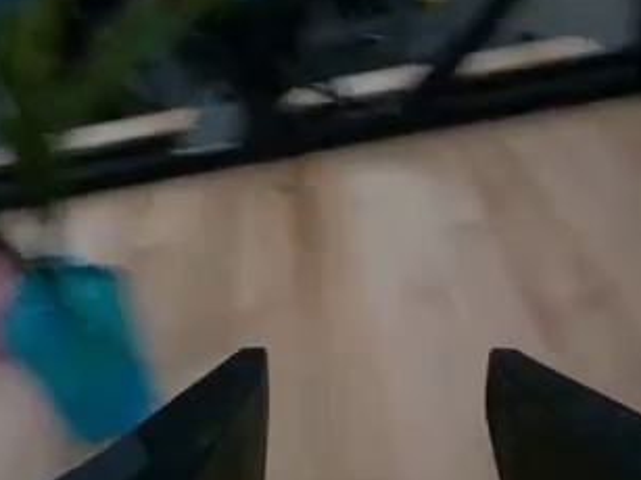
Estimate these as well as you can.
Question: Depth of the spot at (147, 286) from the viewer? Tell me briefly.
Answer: Somewhere near 0.506 m.

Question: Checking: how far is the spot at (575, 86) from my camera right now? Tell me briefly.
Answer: Somewhere near 0.632 m.

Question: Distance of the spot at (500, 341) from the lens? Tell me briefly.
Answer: About 0.390 m from the camera.

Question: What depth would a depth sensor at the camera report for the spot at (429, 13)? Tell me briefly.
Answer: That's 3.158 m.

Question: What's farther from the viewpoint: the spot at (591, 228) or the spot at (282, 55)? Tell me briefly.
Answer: The spot at (282, 55) is deeper.

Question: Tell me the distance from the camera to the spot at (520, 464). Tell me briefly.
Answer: Close to 0.091 m.

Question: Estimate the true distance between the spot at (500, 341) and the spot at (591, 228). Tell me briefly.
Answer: About 0.131 m apart.

